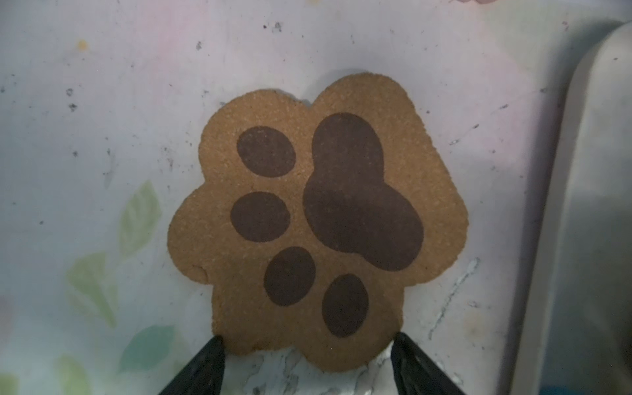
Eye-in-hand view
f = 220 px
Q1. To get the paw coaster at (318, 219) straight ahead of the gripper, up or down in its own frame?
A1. To aim directly at the paw coaster at (318, 219), the end effector must shift, in its own frame, up.

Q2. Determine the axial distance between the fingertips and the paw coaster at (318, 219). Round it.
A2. Along the tool axis, the paw coaster at (318, 219) sits beyond the tool tip by 0.02 m.

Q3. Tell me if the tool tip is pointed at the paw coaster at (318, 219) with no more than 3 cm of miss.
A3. No.

